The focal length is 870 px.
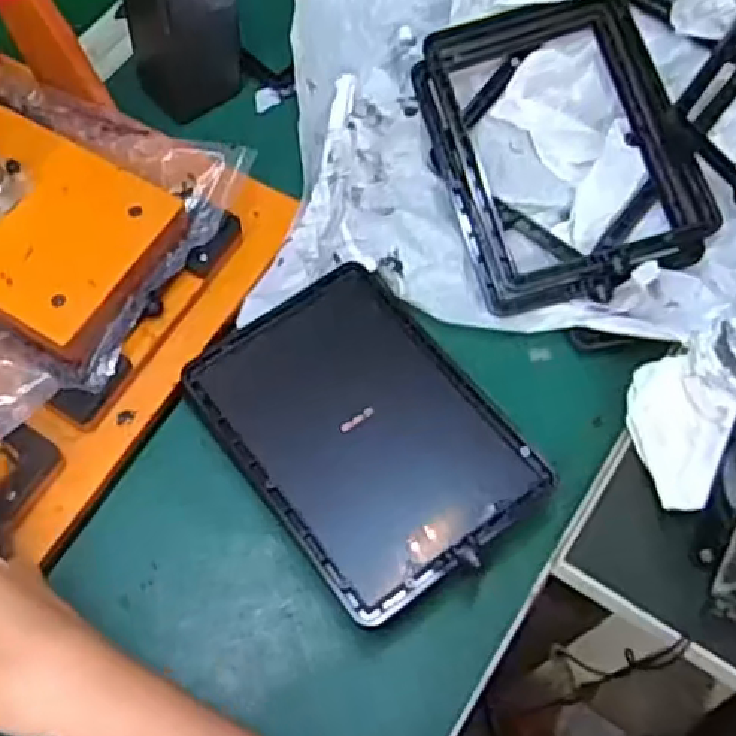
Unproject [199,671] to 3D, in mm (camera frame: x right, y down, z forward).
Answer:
(-80, 143, 410)

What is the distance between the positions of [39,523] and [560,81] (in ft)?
1.288

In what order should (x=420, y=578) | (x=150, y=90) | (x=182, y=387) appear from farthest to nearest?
(x=150, y=90) → (x=182, y=387) → (x=420, y=578)

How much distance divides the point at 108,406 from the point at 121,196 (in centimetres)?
11.3

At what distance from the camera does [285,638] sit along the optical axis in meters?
0.421

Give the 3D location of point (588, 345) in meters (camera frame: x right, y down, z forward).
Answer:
(0.120, -0.013, 0.495)

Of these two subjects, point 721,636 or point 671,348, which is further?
point 671,348

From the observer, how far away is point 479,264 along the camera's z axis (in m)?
0.505

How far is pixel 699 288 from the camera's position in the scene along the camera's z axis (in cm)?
49.5

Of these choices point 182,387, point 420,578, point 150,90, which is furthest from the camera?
point 150,90

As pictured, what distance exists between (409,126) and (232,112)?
0.137 meters

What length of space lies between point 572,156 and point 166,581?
1.083 feet

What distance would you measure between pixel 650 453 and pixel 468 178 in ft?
0.590

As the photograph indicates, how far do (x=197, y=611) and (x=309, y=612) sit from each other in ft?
0.180

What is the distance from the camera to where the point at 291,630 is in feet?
1.390

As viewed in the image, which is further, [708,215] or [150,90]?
[150,90]

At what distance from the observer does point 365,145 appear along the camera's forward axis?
51.4cm

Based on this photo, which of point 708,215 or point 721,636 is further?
point 708,215

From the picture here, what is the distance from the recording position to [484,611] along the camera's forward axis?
0.434m

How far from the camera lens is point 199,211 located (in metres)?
0.474

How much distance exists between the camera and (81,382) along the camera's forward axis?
425 mm

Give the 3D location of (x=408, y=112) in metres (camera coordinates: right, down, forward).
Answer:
(0.023, -0.152, 0.522)

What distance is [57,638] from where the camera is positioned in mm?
332
